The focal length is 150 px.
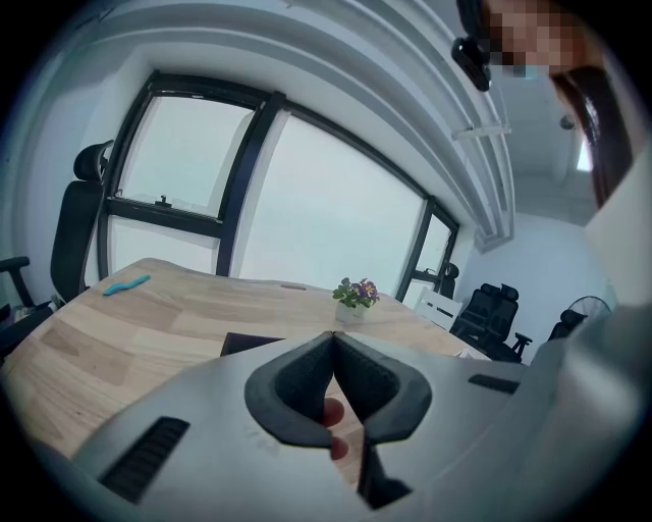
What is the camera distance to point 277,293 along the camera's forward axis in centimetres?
59.0

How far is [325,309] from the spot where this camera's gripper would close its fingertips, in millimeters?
495

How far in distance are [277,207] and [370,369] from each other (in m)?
0.999

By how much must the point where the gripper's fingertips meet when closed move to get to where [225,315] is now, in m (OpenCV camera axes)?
(-0.287, 0.101, 0.245)

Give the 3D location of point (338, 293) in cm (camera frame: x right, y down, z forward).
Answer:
(3.2, 11.7, 50.8)

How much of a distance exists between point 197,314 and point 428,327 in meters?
0.913

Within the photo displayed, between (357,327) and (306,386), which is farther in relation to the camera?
(357,327)

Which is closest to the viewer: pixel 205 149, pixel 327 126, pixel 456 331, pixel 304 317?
pixel 304 317

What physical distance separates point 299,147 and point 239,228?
645 mm

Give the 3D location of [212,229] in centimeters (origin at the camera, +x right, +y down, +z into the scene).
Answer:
(-65.0, -16.0, 72.7)

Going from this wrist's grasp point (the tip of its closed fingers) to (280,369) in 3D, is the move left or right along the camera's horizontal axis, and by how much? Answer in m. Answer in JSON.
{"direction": "left", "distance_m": 0.029}

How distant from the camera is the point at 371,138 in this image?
90.3cm

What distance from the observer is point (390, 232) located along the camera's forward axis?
4.510 ft

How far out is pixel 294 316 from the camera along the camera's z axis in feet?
1.548

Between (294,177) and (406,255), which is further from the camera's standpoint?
(406,255)

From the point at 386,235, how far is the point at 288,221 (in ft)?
2.903

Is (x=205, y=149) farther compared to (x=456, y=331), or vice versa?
(x=456, y=331)

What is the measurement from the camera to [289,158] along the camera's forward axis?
2.830 ft

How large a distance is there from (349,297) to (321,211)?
729mm

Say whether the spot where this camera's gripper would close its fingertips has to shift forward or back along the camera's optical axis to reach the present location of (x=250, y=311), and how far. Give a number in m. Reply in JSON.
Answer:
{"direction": "forward", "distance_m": 0.305}

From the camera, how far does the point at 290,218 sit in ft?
3.194

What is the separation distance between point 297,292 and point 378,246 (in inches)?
36.91

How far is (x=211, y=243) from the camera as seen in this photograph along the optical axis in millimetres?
766

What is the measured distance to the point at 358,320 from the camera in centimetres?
56.2

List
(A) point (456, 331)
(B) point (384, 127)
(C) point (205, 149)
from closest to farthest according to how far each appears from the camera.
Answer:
1. (C) point (205, 149)
2. (B) point (384, 127)
3. (A) point (456, 331)

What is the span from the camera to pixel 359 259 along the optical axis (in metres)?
1.294

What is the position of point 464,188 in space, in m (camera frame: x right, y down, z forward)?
(1.445, -0.756, 1.241)
